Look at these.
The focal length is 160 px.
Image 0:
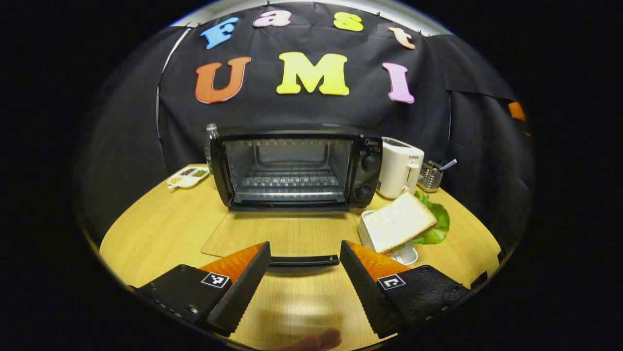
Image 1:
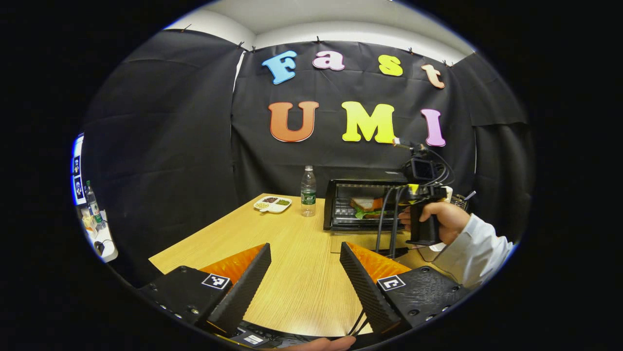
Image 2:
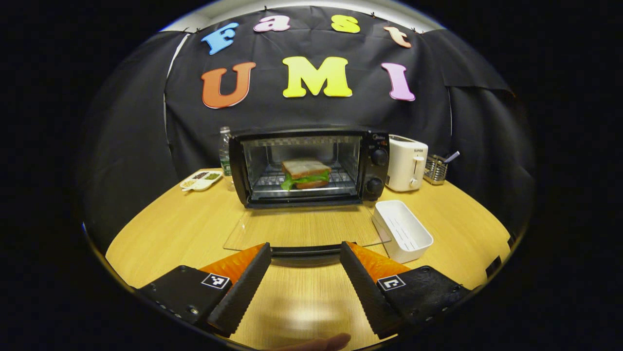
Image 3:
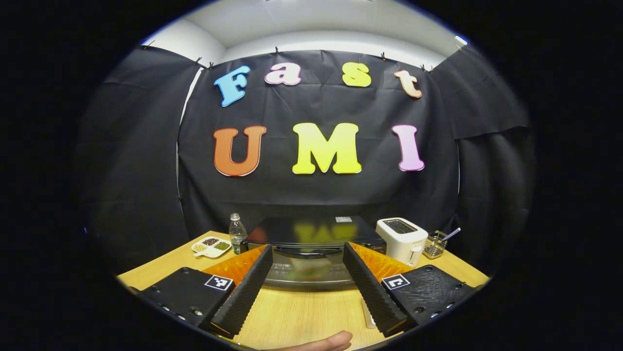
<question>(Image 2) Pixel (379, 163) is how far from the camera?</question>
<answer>approx. 0.284 metres</answer>
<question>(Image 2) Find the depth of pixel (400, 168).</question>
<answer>approx. 0.354 metres</answer>
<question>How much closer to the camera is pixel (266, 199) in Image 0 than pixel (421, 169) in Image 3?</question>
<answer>0.359 metres</answer>
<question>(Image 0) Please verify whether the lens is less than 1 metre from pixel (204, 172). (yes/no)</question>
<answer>yes</answer>
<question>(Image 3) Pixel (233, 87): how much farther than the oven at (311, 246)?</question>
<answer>approx. 0.454 metres</answer>
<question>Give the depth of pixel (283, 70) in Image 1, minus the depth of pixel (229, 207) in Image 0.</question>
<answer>0.504 metres</answer>
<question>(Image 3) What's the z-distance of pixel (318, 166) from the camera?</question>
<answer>approx. 0.746 metres</answer>
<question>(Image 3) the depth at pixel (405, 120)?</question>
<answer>approx. 0.689 metres</answer>
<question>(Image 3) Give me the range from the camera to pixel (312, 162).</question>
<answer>approx. 0.745 metres</answer>
